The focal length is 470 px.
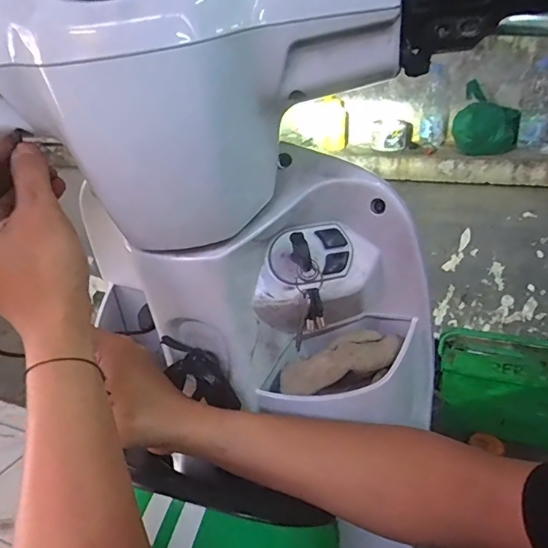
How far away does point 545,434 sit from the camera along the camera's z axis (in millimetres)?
1318

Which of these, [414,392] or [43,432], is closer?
[43,432]

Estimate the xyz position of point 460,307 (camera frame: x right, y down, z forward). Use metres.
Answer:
(0.592, 0.108, 1.483)

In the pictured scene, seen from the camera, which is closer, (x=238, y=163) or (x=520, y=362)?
(x=238, y=163)

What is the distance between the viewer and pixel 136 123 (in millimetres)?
274

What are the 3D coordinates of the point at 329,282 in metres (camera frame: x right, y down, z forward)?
(0.050, 0.008, 0.418)

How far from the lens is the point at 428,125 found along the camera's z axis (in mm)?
1414

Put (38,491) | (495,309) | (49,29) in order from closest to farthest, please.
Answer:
(38,491), (49,29), (495,309)

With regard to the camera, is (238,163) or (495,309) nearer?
(238,163)

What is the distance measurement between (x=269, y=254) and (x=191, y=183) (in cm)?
13.5

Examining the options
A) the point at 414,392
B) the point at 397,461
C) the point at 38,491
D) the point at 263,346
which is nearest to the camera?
the point at 38,491

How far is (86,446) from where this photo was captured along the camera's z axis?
267 millimetres

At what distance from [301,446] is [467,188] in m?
1.142

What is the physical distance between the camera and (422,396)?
535 mm

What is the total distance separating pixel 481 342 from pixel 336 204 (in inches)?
46.45

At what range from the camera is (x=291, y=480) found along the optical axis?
362mm

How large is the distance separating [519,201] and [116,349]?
1247 mm

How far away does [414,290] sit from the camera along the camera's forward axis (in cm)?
45.2

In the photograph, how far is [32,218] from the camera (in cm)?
29.2

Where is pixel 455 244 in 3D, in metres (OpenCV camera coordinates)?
(0.574, -0.094, 1.478)

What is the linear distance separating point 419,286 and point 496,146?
3.580ft

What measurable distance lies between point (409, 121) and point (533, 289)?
637 mm

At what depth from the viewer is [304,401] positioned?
0.443 metres
